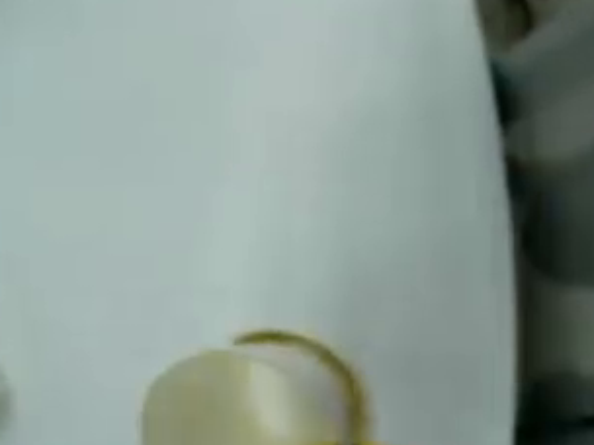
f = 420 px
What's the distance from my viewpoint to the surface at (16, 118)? Approximately 31 cm
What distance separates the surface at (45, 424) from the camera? Approximately 26 cm
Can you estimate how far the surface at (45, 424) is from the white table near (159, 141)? Approximately 24 cm
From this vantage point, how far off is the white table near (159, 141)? Approximately 28 cm
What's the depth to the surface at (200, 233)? Approximately 26 cm
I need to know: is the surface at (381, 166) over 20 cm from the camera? Yes
